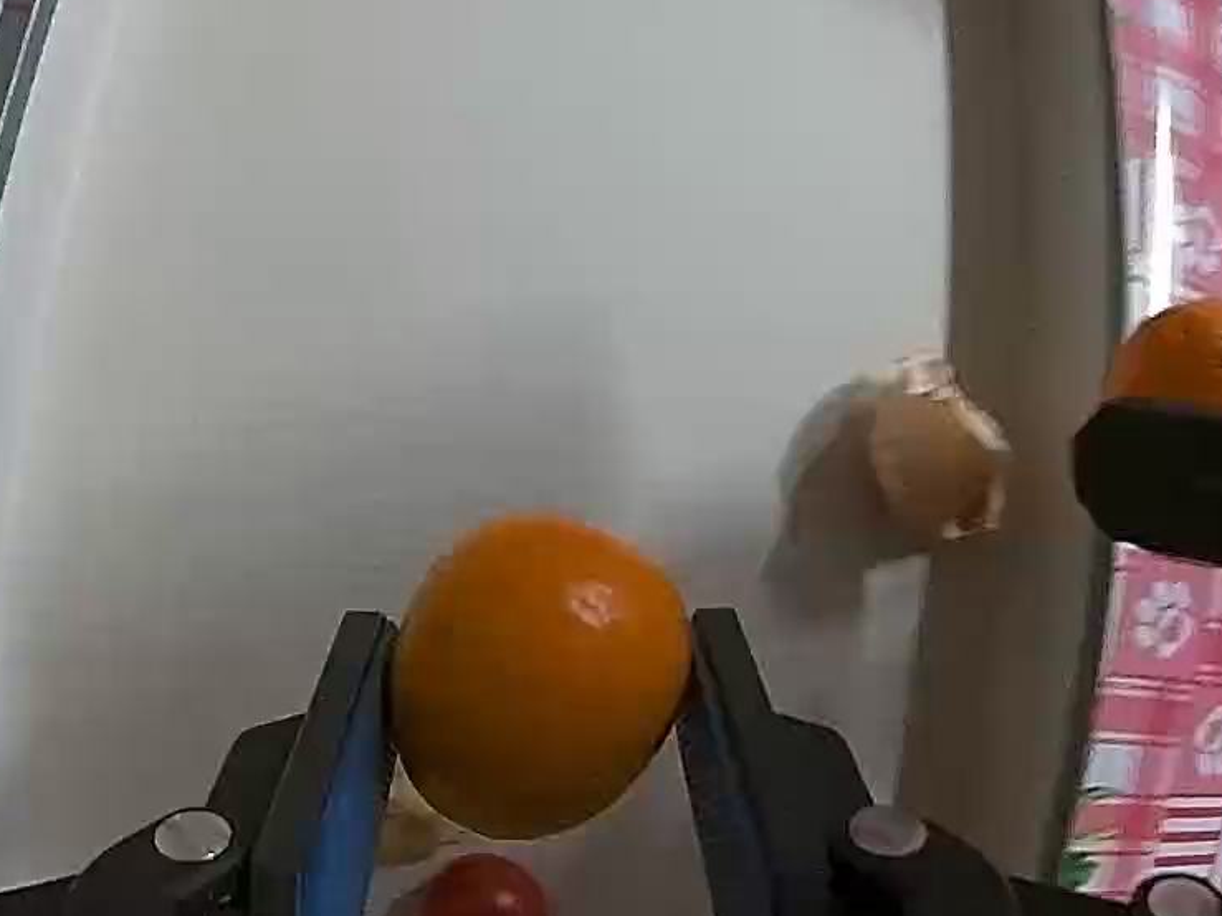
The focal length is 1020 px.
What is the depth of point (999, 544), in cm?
19.2
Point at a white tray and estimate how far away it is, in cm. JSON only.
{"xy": [498, 106], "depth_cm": 19.6}
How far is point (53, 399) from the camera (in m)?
0.18
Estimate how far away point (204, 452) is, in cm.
18.2
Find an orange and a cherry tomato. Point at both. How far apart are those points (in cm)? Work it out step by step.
Orange: at (544, 644), depth ≈ 9.9 cm
Cherry tomato: at (480, 911), depth ≈ 15.9 cm
Gap in the image plane ≈ 6.5 cm
Depth gap = 15.9 - 9.9 = 6.0 cm
Straight-line distance = sqrt(gap in the image plane^2 + depth gap^2) = sqrt(6.5^2 + 6.0^2) = 8.8 cm
